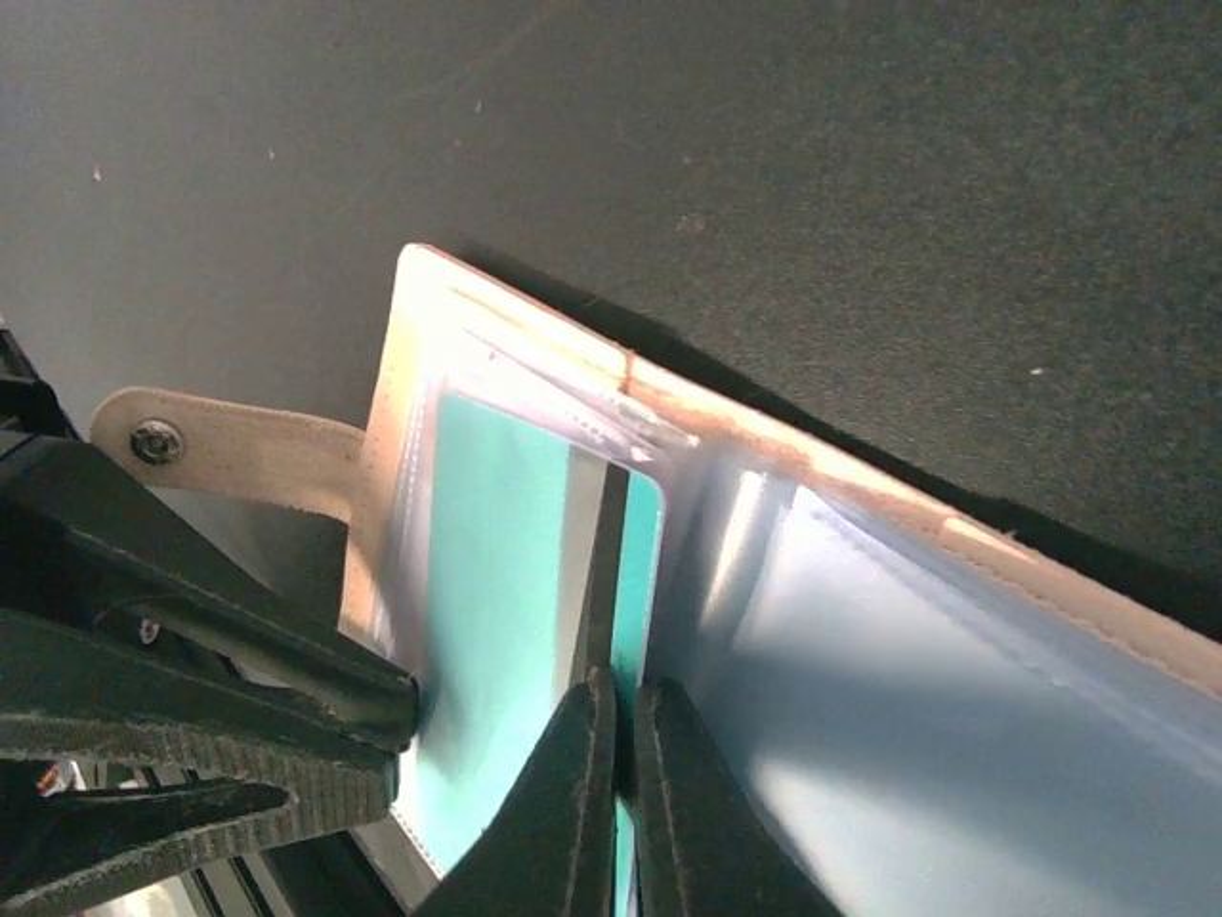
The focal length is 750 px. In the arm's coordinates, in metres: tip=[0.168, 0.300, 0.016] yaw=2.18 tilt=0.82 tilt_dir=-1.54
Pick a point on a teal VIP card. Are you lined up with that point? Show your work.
Teal VIP card: pixel (516, 507)
Where the gripper would land if lowered vertically: (625, 721)
Gap right in the image ~ -0.025 m
Gap up in the image ~ 0.026 m
Image right, in the arm's axes = (cos(yaw), sin(yaw)) = (cos(2.18), sin(2.18)) = (-0.572, 0.820)
Image up, in the arm's axes = (-sin(yaw), cos(yaw)) = (-0.820, -0.572)
Move = gap right * image right + gap up * image up = -0.025 * (-0.572, 0.820) + 0.026 * (-0.820, -0.572) = (-0.007, -0.035) m
Goal = tip + move = (0.168, 0.300) + (-0.007, -0.035) = (0.161, 0.265) m
Distance to move = sqrt((-0.007)**2 + (-0.035)**2) = 0.036 m
Lined up (within 0.02 m)? 0.036 >= 0.02, so no
